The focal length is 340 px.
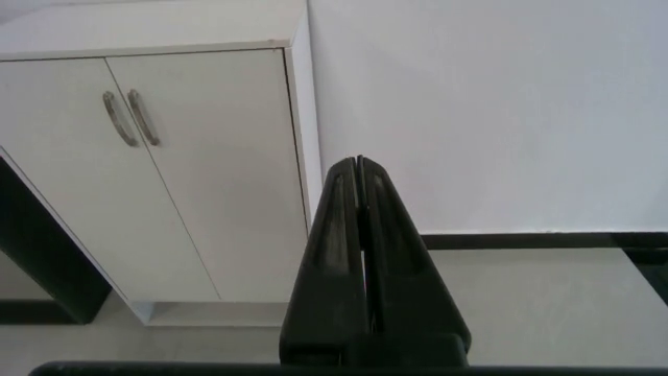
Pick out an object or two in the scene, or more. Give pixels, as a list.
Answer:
- cabinet (179, 166)

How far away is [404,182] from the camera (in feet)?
3.315
